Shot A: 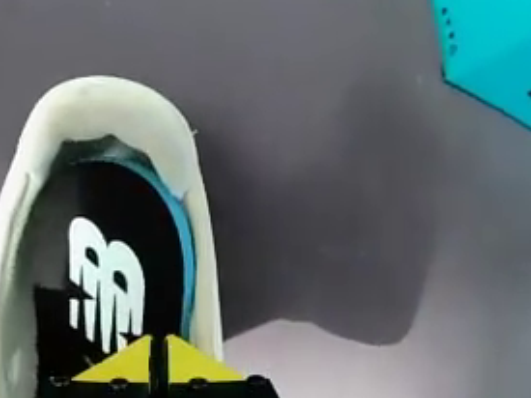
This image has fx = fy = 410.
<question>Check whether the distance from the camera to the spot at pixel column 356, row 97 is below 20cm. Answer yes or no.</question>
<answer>No.</answer>
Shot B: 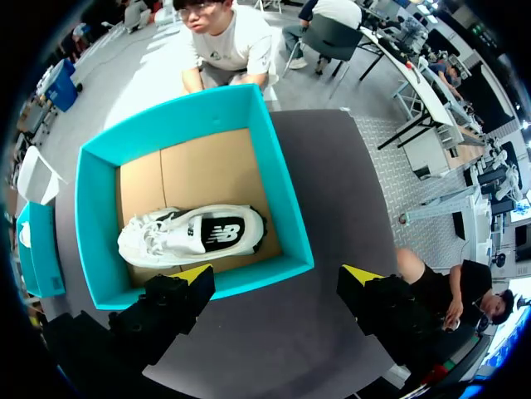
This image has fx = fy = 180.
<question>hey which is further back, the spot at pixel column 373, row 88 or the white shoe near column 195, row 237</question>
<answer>The spot at pixel column 373, row 88.</answer>
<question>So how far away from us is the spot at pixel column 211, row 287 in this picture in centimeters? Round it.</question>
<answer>Roughly 10cm.</answer>
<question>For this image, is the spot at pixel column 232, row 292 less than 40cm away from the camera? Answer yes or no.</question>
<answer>Yes.</answer>
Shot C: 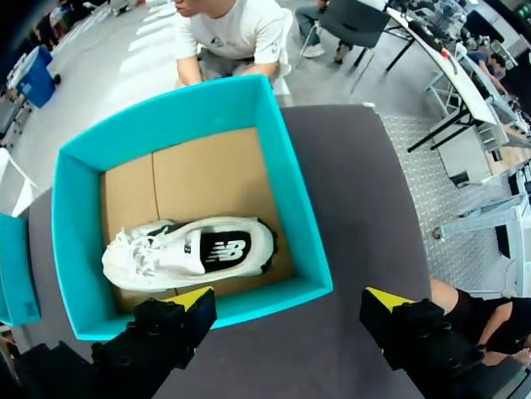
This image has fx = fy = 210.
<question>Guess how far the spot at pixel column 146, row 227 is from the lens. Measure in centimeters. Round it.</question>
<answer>Roughly 28cm.</answer>
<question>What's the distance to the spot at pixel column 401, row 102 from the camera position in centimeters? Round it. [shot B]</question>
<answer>Roughly 185cm.</answer>
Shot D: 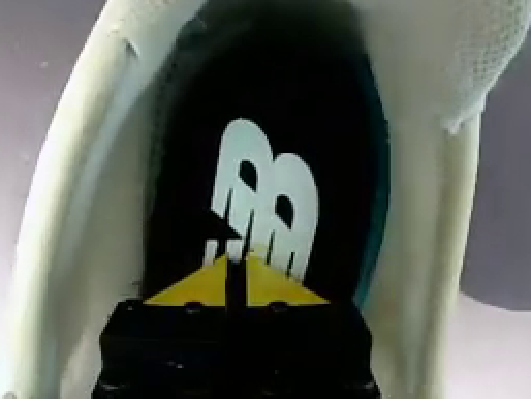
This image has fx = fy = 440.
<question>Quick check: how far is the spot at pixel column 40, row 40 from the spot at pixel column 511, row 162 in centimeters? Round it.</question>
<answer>Roughly 20cm.</answer>
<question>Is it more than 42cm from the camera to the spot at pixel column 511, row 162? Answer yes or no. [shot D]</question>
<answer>No.</answer>
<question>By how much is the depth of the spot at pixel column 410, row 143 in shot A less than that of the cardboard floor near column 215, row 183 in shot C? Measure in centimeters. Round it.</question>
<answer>7cm.</answer>
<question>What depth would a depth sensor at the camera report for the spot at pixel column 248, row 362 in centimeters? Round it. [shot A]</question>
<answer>Roughly 21cm.</answer>
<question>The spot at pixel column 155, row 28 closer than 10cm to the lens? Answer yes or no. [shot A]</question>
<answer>No.</answer>
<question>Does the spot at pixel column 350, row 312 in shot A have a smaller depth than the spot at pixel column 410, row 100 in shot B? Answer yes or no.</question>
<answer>Yes.</answer>
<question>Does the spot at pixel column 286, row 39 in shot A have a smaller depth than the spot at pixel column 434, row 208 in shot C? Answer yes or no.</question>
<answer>Yes.</answer>
